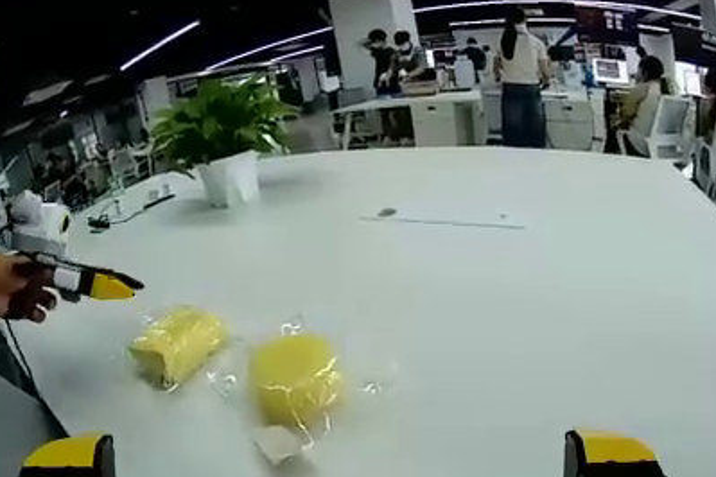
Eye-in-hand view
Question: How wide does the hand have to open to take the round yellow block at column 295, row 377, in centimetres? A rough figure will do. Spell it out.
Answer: seven centimetres

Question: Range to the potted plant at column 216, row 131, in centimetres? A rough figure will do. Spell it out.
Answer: seventy-eight centimetres

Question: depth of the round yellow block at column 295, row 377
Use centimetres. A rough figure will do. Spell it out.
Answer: twenty-nine centimetres

